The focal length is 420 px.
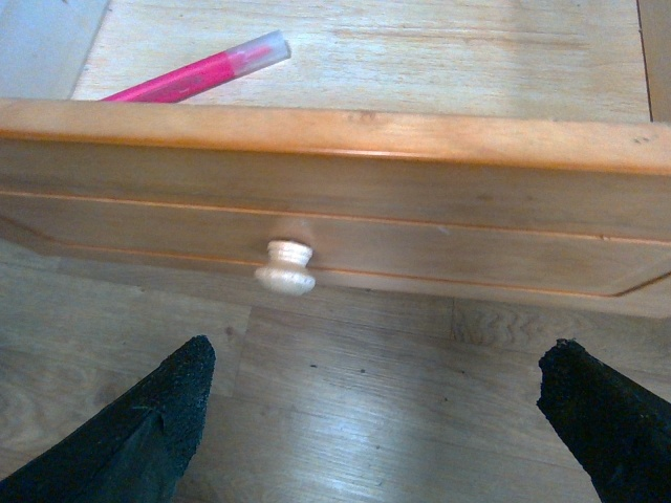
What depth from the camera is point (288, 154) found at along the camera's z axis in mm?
106

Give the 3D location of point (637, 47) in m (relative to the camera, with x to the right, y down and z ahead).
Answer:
(0.163, -0.113, 0.223)

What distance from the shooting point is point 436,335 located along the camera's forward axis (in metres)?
0.481

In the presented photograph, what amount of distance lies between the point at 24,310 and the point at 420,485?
548mm

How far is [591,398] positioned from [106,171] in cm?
14.4

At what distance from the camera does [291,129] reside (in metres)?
0.104

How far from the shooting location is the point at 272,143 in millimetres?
104

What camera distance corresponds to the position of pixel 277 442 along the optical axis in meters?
0.466

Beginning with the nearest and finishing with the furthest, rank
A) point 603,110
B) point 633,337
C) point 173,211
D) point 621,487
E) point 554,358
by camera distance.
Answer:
1. point 621,487
2. point 554,358
3. point 173,211
4. point 603,110
5. point 633,337

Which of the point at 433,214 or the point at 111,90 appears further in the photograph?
the point at 111,90

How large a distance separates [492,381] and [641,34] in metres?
0.349

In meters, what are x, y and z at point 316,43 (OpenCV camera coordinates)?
(-0.012, -0.130, 0.252)

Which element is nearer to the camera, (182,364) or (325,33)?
(182,364)

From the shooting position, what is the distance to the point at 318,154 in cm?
10.4

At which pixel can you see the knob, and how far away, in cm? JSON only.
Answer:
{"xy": [284, 268], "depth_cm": 16.6}

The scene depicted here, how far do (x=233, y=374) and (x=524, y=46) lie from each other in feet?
1.426

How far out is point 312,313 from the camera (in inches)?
20.03

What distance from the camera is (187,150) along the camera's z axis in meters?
0.111
